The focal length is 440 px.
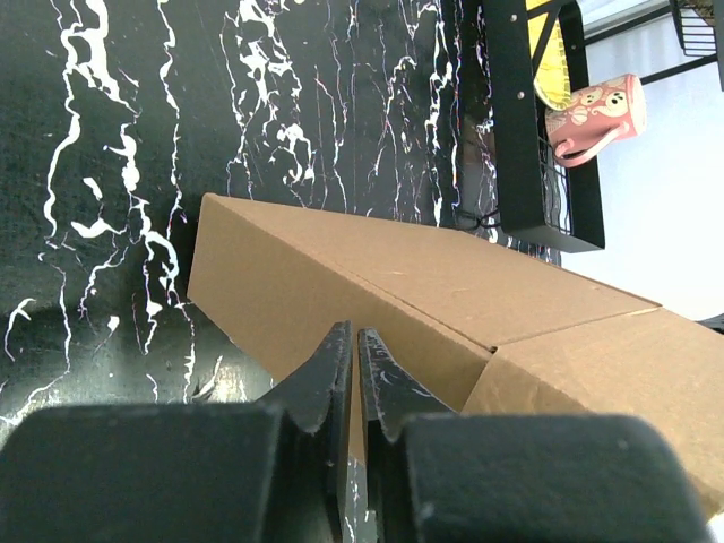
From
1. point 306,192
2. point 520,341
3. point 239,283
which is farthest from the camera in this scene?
point 306,192

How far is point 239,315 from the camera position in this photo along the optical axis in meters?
0.210

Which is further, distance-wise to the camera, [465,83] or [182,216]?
[465,83]

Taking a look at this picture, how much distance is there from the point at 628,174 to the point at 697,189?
0.098 meters

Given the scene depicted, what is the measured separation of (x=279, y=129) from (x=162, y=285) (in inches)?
5.33

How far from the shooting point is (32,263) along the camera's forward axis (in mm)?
196

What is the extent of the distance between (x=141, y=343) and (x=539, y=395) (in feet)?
0.661

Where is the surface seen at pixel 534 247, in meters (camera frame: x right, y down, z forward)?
(0.253, -0.042, 0.652)

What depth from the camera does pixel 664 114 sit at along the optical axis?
2.256 feet

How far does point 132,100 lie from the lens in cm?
23.2

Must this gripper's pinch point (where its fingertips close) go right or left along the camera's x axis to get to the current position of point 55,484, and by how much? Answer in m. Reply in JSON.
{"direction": "left", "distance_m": 0.020}

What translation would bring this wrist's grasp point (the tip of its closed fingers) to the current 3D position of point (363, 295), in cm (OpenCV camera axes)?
(0.2, -1.2, 0.6)

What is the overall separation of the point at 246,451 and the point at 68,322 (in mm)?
215

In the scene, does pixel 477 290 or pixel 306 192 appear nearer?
pixel 477 290

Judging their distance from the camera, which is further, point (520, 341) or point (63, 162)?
point (63, 162)

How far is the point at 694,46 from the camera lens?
2.026 ft

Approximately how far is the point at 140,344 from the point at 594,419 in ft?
0.787

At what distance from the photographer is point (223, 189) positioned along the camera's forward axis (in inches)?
10.63

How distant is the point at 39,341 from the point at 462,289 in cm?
19.0

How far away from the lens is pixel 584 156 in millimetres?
618

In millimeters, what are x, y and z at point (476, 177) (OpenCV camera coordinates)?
(134, -117, 522)

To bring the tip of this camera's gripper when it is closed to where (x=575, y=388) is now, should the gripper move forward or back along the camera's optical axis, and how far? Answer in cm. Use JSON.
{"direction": "back", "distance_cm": 4.0}

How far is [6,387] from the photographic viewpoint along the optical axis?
188 mm

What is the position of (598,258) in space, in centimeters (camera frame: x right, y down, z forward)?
(40.1, -2.9, 74.7)

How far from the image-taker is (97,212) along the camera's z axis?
217mm

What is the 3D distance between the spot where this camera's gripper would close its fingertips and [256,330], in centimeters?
7.0

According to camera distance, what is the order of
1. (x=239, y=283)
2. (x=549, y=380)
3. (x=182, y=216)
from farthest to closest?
1. (x=182, y=216)
2. (x=239, y=283)
3. (x=549, y=380)
